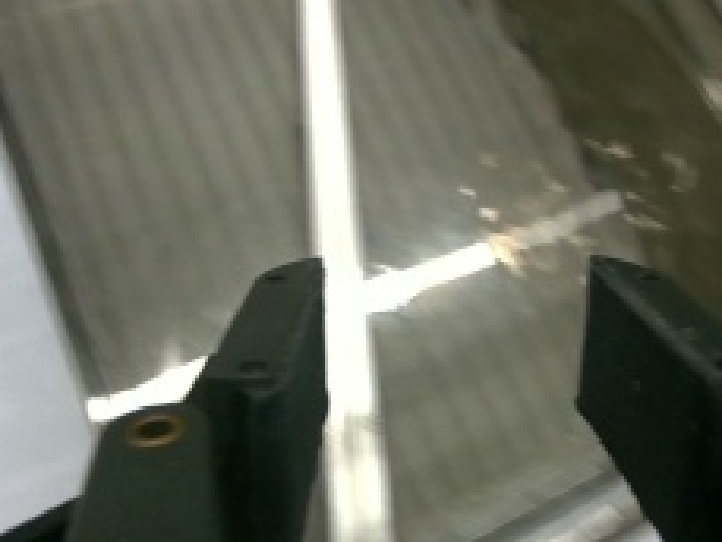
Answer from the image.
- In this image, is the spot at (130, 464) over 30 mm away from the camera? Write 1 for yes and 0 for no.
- 1
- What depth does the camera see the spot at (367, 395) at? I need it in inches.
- Its depth is about 7.5 in.
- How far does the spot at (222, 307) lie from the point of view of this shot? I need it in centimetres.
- It's about 19.9 cm away.
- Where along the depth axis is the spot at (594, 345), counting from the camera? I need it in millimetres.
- I'd say 98 mm.
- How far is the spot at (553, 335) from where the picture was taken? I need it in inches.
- I'd say 8.4 in.
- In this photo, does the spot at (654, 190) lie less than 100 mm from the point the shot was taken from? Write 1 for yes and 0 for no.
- 0
